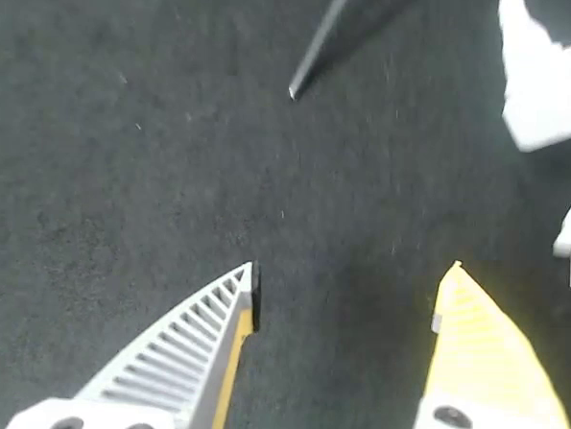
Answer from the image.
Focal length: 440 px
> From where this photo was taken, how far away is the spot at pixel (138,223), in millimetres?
Around 184 millimetres.
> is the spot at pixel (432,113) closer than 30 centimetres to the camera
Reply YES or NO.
YES.
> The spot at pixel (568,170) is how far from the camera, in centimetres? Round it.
Around 18 centimetres.
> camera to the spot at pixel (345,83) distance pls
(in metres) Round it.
Around 0.19 metres.
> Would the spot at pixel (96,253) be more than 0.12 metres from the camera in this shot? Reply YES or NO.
YES.
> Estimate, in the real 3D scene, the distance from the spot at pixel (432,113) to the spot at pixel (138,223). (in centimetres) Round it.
Around 13 centimetres.
